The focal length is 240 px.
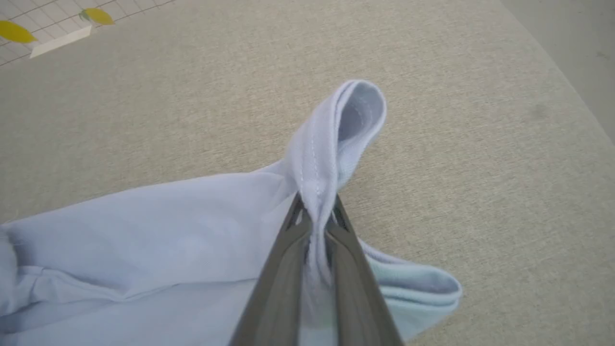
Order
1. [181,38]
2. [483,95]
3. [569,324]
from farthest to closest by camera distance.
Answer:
[181,38] > [483,95] > [569,324]

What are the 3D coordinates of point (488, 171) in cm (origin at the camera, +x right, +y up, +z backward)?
(13.8, 0.1, -18.0)

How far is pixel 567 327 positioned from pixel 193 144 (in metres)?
0.30

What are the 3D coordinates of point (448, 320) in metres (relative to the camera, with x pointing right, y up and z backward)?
(0.091, -0.095, -0.151)

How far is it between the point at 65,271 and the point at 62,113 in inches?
6.81

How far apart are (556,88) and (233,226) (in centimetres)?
29.9

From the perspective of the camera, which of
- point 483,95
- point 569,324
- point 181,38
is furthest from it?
point 181,38

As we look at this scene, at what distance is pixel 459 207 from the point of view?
0.566 feet

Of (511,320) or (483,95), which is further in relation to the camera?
(483,95)

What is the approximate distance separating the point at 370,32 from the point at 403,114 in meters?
0.10

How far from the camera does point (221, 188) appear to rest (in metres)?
0.17

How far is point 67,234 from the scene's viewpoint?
0.528 feet

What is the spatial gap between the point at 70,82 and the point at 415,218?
14.87 inches

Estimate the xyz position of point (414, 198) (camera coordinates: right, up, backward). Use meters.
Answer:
(0.078, -0.019, -0.176)

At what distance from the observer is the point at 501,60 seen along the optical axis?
21.7cm

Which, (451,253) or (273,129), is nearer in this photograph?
(451,253)

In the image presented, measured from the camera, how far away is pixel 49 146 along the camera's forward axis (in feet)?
0.72

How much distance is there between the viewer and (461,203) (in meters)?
0.17

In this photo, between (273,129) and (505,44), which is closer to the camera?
(273,129)

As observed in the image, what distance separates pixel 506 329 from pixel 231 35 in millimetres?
340

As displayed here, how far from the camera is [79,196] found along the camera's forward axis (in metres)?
0.19

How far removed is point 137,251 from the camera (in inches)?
6.29

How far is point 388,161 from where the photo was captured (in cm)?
18.6
